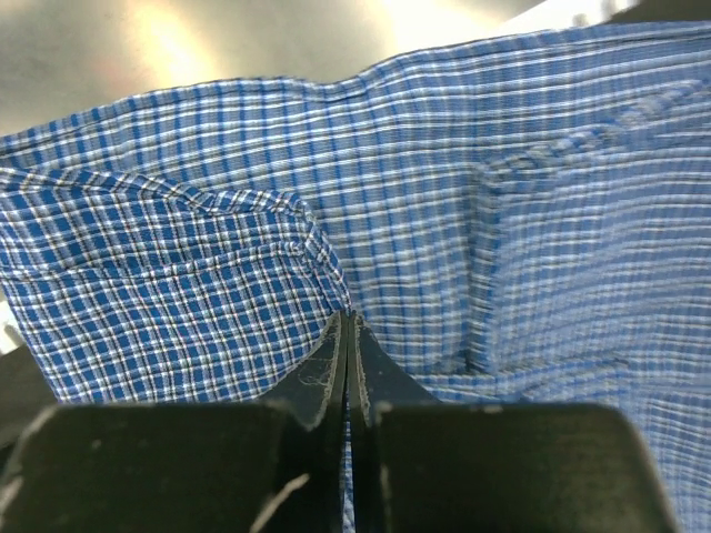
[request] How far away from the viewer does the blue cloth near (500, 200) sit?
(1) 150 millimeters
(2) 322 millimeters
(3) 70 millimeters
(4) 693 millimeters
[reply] (1)
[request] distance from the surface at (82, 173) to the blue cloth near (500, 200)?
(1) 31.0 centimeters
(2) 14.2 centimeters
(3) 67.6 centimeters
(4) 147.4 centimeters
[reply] (2)
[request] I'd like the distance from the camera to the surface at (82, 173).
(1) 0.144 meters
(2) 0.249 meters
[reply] (1)
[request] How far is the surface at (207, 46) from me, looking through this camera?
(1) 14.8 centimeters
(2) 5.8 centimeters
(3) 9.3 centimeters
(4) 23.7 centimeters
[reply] (1)
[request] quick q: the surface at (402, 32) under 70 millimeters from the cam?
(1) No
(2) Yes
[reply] (1)
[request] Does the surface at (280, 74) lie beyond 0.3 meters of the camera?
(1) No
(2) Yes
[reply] (1)
